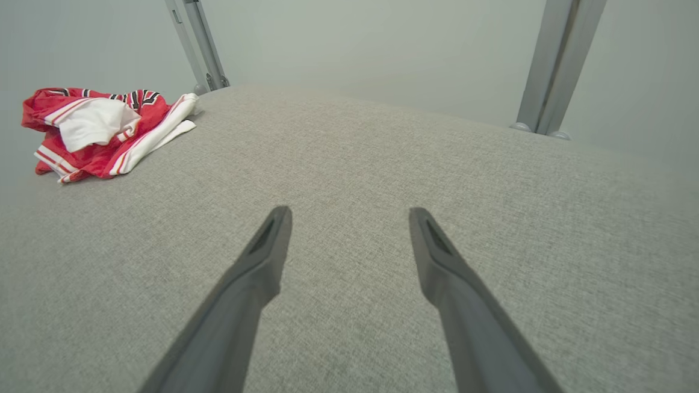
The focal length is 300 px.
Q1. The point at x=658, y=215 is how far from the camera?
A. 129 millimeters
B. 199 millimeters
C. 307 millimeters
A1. B. 199 millimeters

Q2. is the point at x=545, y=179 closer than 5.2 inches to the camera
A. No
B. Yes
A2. A. No

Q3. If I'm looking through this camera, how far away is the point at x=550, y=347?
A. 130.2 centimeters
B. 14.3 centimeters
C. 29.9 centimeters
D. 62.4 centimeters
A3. B. 14.3 centimeters

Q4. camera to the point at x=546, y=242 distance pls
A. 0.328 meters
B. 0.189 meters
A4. B. 0.189 meters

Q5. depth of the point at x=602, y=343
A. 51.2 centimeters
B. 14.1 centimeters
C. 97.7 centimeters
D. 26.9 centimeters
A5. B. 14.1 centimeters

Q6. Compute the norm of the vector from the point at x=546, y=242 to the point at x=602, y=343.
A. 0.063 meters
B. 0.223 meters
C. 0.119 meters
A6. A. 0.063 meters

